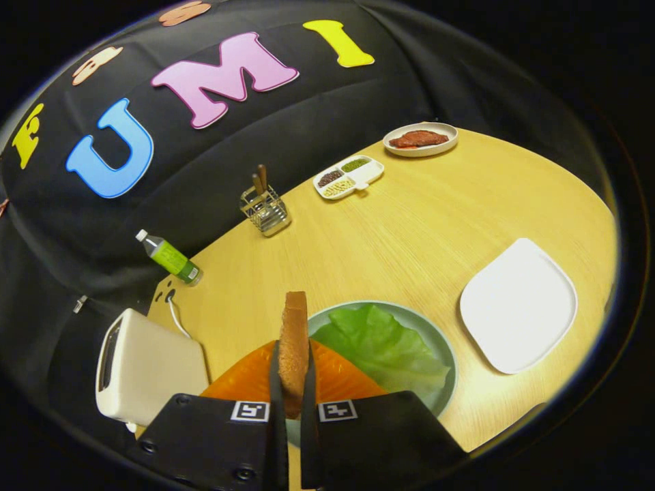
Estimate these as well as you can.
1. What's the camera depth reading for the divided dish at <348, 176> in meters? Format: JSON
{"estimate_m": 0.475}
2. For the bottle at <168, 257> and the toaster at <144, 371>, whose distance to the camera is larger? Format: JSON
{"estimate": "bottle"}
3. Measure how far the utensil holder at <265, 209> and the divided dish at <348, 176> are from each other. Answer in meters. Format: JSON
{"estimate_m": 0.199}
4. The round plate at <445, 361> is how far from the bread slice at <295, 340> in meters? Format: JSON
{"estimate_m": 0.152}
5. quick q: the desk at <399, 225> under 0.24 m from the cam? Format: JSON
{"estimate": false}
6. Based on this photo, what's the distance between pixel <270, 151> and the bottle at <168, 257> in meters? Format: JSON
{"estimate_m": 0.417}
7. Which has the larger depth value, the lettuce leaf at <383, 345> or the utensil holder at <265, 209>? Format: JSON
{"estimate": "utensil holder"}
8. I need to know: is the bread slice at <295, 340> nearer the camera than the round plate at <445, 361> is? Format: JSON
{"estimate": true}
